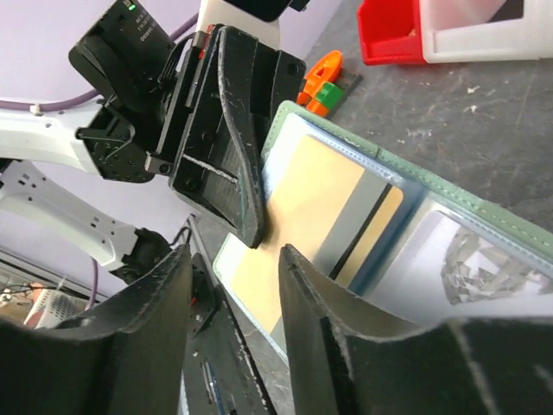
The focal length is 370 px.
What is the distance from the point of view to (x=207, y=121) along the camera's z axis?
0.214 meters

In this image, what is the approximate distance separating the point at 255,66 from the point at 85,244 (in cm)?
39.8

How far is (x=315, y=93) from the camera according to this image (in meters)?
0.577

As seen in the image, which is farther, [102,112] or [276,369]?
[276,369]

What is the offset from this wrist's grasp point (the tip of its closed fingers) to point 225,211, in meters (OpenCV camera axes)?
(-0.010, -0.015, 0.048)

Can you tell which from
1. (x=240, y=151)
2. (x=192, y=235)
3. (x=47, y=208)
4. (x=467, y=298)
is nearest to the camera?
(x=467, y=298)

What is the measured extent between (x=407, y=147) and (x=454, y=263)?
29.3 centimetres

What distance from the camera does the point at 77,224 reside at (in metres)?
0.481

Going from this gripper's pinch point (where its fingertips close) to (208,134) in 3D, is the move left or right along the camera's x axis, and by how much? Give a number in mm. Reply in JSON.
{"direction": "left", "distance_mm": 23}

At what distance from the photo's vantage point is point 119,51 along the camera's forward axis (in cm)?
24.9

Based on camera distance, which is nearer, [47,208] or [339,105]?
[47,208]

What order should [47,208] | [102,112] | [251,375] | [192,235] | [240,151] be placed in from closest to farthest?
[240,151], [102,112], [251,375], [47,208], [192,235]

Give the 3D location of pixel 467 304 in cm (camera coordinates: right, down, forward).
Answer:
(5.9, 3.0, 12.1)

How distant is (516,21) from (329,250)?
0.859 ft

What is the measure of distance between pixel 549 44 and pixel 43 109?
41.7cm

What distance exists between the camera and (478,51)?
333 mm

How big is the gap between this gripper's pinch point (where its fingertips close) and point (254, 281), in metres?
0.034

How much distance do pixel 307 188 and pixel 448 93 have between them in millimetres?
295

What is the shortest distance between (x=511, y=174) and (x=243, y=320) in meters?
0.328

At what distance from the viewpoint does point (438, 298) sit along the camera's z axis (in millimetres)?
128

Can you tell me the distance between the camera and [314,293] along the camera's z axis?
0.310ft

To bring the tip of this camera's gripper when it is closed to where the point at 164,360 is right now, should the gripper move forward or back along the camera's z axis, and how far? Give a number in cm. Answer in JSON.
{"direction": "back", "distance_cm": 5.6}

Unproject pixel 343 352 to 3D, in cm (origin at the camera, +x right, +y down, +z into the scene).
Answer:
(1.1, 2.3, 6.2)

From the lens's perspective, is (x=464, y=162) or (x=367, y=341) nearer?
(x=367, y=341)

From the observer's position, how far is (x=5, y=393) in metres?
0.034

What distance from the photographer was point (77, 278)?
85.8cm

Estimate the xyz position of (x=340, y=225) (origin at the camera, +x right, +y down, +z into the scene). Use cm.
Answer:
(2.5, 0.7, 15.1)
